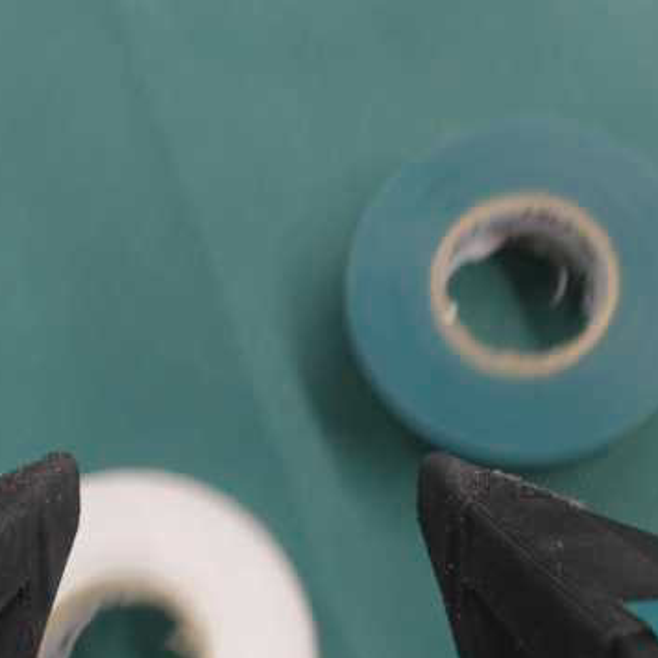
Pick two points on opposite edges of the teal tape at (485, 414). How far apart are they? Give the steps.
Physical span ≈ 6.9 cm
Edges: (452, 145), (602, 445)
Apparent span = √((602 − 452)² + (445 − 145)²) = 335 px
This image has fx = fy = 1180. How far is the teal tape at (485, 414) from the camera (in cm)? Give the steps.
Distance = focal length × physical span / apparent span = 1180 × 6.9 / 335 = 24.3 cm
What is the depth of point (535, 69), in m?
0.266
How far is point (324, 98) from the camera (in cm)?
27.1
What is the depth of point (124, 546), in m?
0.236
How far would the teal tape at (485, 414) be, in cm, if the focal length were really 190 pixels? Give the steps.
Distance = focal length × physical span / apparent span = 190 × 6.9 / 335 = 3.9 cm
